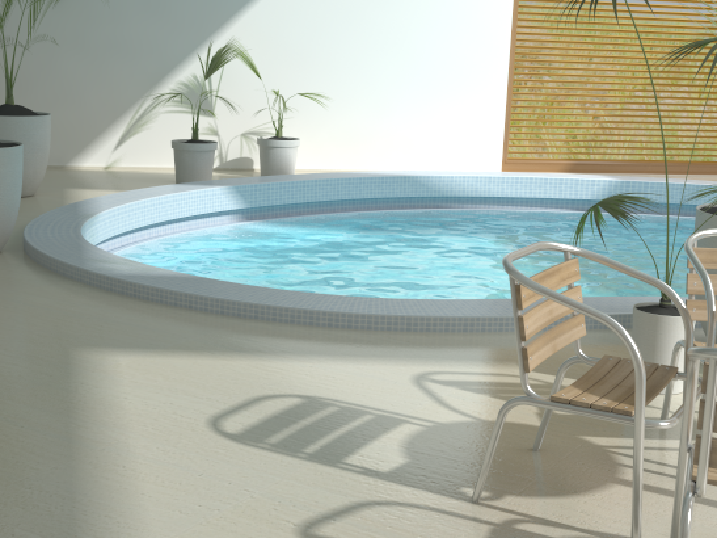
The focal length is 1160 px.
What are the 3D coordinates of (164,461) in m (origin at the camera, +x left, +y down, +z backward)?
(0.62, 0.61, -3.69)

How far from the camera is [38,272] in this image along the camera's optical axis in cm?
637

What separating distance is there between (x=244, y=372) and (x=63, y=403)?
0.79 m

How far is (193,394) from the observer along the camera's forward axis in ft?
14.4

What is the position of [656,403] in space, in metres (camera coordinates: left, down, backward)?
(-1.15, 0.52, -4.56)

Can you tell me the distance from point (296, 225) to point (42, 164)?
7.20ft

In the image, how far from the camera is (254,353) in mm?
4971

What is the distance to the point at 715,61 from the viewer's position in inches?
166

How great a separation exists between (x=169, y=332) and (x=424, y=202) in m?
6.23

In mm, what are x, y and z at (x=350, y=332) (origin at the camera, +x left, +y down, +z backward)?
(38, 295, -5402)

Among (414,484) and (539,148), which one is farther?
(539,148)

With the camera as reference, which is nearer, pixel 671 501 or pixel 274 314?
pixel 671 501

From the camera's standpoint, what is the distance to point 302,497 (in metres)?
3.45

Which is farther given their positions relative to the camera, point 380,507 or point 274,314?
point 274,314

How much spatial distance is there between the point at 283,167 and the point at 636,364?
7960mm

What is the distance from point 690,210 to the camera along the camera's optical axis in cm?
1151

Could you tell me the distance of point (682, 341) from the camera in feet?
13.5

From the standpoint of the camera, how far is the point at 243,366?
4.77 meters

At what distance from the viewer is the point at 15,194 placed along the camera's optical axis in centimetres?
671

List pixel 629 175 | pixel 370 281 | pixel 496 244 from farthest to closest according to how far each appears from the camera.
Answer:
pixel 629 175
pixel 496 244
pixel 370 281

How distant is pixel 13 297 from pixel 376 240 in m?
4.07

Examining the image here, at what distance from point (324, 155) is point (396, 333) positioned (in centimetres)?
636

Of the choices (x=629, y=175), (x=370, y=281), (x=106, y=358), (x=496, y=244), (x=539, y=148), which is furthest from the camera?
(x=539, y=148)
